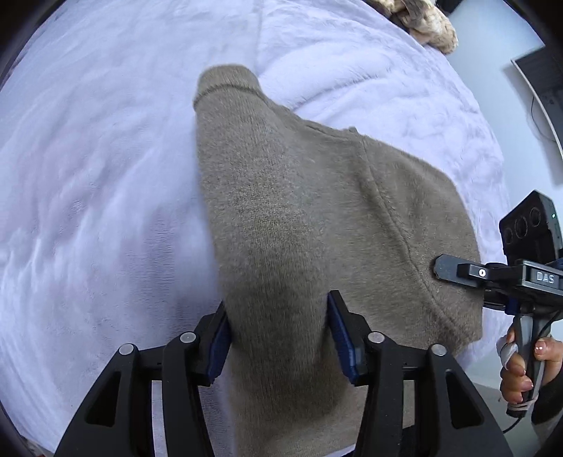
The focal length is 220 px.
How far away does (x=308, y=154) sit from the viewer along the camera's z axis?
0.537 feet

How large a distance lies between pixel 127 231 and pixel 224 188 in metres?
0.09

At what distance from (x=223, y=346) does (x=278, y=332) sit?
0.03 m

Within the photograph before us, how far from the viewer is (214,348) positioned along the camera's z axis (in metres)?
0.07

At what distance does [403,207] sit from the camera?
0.582 ft

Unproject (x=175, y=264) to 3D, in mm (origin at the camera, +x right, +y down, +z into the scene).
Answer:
(-73, 17, 134)

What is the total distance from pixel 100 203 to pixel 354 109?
0.26 metres

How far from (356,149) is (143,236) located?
0.623 ft

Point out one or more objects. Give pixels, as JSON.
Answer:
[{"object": "lilac blanket", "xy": [88, 176]}]

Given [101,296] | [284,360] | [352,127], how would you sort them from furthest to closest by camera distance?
[352,127]
[101,296]
[284,360]

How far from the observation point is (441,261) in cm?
17.1

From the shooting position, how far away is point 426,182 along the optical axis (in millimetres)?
194

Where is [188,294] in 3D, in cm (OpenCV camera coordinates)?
(-6.4, 3.7, 13.5)

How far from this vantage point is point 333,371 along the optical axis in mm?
94

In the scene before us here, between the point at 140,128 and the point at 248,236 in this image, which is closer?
the point at 248,236

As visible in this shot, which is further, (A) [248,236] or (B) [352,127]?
(B) [352,127]

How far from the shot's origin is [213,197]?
0.11 metres

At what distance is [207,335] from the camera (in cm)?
7.5
